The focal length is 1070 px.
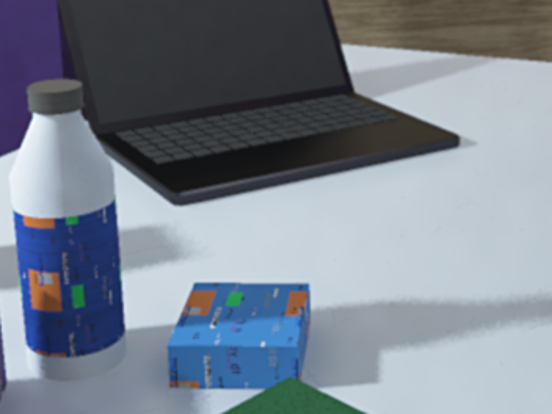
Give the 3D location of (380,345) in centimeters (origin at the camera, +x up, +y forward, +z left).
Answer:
(-8.6, 67.6, -6.5)

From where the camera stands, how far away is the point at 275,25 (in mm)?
1181

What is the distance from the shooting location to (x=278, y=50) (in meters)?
1.175

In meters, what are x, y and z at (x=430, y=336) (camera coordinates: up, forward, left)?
(-0.082, 0.684, -0.098)

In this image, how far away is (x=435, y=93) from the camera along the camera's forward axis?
1232 mm

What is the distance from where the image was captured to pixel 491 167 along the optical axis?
3.225ft

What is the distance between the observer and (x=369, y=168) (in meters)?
0.990

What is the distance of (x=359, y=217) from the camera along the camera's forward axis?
0.878 meters

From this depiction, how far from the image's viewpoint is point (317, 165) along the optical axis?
3.176 ft

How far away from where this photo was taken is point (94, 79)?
1086 mm

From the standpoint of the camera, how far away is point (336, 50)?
47.47 inches

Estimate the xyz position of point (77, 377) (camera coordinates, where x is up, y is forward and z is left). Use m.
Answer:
(-0.099, 0.654, 0.115)
